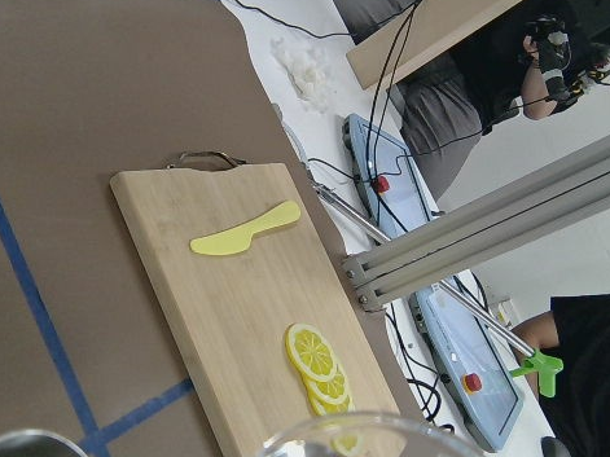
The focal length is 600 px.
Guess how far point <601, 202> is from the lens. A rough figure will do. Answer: 0.55 meters
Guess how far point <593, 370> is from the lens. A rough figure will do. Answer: 1.57 meters
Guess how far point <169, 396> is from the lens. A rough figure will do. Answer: 0.43 meters
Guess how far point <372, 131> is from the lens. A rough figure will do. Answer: 1.17 meters
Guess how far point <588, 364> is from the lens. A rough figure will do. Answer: 1.57 meters
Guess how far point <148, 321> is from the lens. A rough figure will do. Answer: 0.45 meters
